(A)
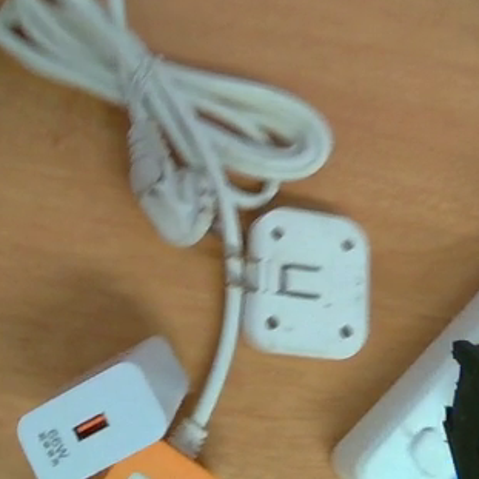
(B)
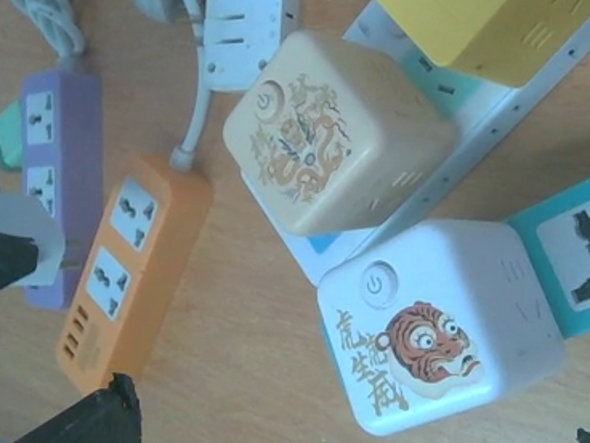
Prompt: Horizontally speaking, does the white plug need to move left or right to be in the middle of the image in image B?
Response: left

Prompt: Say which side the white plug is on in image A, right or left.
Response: left

